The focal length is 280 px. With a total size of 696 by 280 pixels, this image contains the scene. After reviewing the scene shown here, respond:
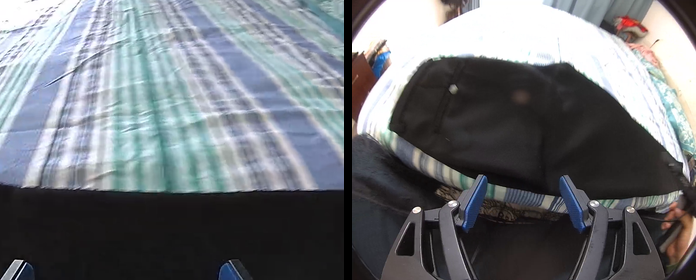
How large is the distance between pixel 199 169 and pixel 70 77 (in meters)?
0.290

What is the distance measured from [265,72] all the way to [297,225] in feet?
0.994

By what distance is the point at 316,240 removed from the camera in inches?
7.37

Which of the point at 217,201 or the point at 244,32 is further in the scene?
the point at 244,32

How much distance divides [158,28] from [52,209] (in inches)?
20.92

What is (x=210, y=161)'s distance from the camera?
0.265m

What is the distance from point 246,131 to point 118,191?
0.160 metres

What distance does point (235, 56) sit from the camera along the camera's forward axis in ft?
1.621

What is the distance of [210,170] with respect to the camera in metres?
0.256

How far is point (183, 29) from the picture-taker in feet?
2.028

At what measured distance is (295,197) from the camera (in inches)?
8.68

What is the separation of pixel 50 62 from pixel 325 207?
1.629ft

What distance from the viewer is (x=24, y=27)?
76.0 centimetres

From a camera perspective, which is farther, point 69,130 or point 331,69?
point 331,69

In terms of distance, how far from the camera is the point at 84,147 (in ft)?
0.944

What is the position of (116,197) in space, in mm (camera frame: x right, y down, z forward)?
(-44, 45, 219)

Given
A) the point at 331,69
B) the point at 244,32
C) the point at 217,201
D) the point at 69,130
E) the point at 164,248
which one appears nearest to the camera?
the point at 164,248

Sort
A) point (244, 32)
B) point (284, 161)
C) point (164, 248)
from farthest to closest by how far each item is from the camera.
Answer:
point (244, 32)
point (284, 161)
point (164, 248)

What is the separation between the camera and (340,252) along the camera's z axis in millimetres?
178

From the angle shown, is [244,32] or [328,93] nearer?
[328,93]

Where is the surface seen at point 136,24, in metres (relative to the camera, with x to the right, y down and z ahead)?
(-0.076, -0.288, 0.661)

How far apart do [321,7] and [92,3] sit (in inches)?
29.46

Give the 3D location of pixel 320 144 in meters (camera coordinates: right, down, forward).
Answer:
(0.168, -0.001, 0.289)
